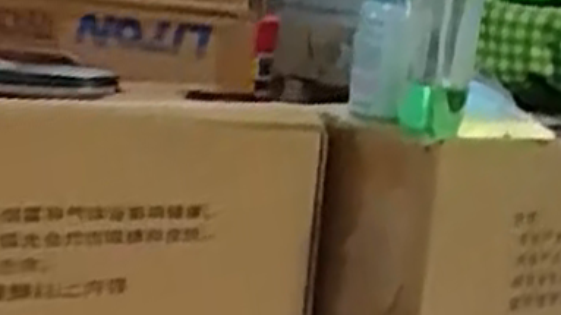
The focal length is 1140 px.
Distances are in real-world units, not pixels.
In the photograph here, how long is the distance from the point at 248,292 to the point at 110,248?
81 millimetres

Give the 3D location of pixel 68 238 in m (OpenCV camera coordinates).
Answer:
(-0.097, 0.037, 0.527)

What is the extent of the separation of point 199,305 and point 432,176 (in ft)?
0.433

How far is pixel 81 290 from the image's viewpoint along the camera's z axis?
1.752 ft

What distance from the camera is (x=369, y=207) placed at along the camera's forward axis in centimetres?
58.8

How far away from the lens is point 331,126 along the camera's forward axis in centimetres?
59.9

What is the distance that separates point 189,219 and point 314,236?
0.249 feet

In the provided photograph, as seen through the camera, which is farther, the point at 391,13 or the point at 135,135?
the point at 391,13

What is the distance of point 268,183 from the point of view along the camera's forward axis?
0.574m

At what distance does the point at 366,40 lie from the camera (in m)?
0.614

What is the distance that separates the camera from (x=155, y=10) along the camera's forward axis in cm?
78.6

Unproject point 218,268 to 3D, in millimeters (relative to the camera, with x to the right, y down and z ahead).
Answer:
(-31, 56, 572)

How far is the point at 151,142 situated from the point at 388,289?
14.5 cm

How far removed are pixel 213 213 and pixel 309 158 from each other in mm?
61

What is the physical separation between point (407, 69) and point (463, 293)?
4.84 inches

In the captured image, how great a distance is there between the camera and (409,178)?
0.569m

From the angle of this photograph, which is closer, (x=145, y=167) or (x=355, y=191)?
(x=145, y=167)

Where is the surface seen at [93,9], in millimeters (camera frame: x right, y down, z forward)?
(-129, -102, 792)

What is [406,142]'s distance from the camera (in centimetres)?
56.8

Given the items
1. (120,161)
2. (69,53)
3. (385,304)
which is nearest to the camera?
(120,161)

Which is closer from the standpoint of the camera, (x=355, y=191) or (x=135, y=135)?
(x=135, y=135)

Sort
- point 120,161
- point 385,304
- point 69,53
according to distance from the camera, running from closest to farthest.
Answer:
point 120,161
point 385,304
point 69,53

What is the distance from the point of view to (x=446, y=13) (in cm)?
58.6
